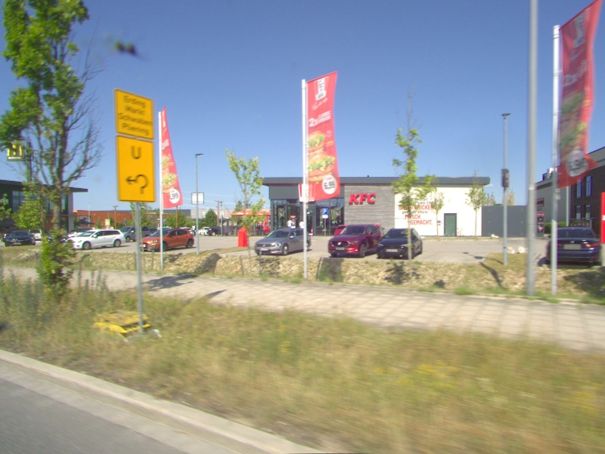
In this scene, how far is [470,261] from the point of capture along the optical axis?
16.3m

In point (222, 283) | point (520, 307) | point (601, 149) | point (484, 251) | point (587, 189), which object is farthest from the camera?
point (601, 149)

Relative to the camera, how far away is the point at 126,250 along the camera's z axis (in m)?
27.2

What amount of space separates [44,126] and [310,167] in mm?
8001

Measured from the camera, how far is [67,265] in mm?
6994

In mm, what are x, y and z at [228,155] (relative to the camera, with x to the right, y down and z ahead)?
(-3051, -2876, 15835)

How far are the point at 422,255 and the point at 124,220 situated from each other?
75.0 meters

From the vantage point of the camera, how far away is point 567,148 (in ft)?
28.3

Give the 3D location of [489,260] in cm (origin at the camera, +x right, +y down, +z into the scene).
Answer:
(813, 140, 1563)

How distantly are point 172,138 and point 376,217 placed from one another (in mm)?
35140

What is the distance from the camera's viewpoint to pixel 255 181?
16158 millimetres

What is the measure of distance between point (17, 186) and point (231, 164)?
232 feet

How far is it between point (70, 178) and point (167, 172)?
9.75 metres

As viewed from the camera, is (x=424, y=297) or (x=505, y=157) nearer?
(x=424, y=297)

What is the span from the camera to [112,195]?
17.5ft

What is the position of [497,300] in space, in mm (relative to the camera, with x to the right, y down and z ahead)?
(3658, 1317, 6714)

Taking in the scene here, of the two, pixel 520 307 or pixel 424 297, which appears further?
pixel 424 297

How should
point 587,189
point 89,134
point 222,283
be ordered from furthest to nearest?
point 587,189 → point 222,283 → point 89,134

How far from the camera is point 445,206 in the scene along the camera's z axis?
123 ft

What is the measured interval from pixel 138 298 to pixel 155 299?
36cm

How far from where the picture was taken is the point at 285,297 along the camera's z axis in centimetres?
772

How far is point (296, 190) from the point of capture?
42222mm

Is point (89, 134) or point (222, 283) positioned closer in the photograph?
point (89, 134)
